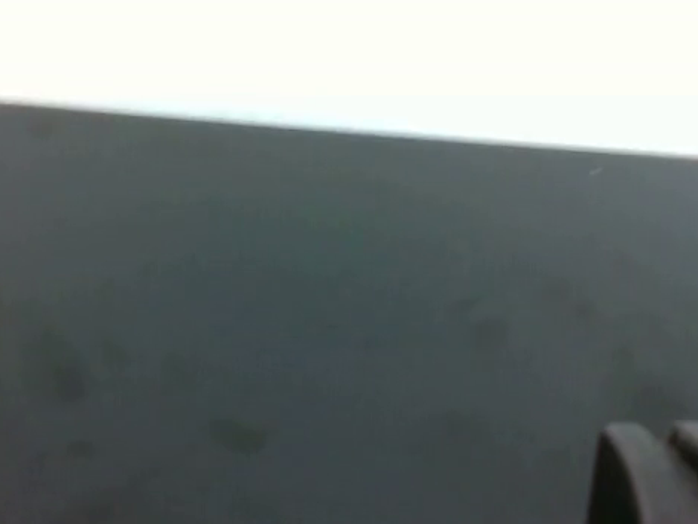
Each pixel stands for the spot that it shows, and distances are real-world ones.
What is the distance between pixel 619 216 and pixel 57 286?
32.9 cm

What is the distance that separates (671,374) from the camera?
43.6cm

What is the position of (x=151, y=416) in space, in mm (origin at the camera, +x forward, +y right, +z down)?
(369, -81, 63)

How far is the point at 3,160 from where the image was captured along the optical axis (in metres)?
0.515

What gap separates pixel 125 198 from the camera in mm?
499

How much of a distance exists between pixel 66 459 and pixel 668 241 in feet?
1.182

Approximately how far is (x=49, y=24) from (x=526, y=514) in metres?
0.433

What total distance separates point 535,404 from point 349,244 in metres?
0.139

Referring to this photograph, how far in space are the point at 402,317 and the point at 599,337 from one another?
0.317 ft

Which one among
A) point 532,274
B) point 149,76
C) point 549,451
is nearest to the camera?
point 549,451

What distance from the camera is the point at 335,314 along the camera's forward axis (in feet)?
1.437

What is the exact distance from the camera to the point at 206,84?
23.72 inches

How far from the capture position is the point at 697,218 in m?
0.564

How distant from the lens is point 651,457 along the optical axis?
10.6 centimetres

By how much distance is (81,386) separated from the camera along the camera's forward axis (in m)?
0.377

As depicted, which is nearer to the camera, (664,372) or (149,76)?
(664,372)

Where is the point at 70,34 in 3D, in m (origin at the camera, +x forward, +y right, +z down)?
(0.589, -0.184, -0.150)

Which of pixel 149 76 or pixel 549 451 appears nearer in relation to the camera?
pixel 549 451

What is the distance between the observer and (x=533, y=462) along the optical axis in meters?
0.377

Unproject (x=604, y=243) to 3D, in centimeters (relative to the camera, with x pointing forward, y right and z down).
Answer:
(52.6, 14.6, -1.1)

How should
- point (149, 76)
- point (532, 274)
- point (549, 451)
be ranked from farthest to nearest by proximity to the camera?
point (149, 76)
point (532, 274)
point (549, 451)

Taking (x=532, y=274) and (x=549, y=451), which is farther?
(x=532, y=274)

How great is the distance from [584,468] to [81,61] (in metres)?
0.414
